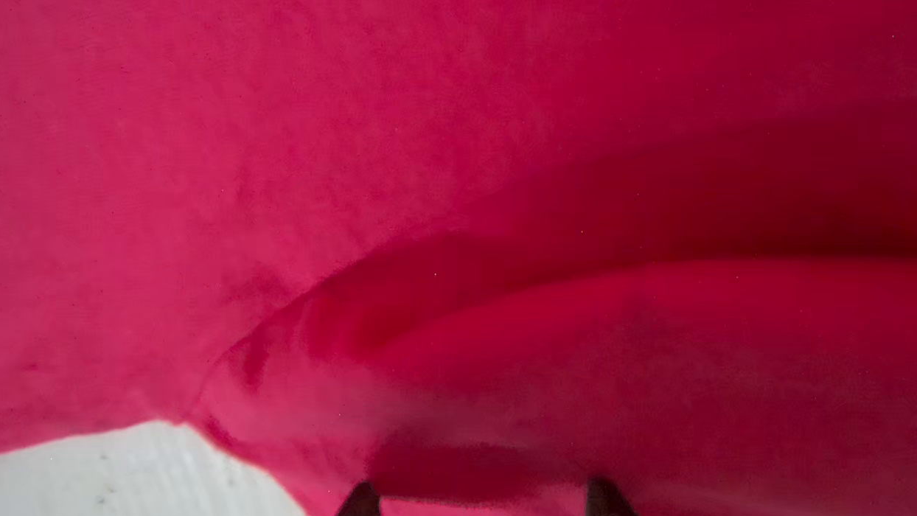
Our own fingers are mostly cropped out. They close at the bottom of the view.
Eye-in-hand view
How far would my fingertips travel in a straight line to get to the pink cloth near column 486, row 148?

Approx. 0.063 m.

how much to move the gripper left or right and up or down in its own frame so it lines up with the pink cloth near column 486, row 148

Right by 0.001 m; up by 0.060 m.

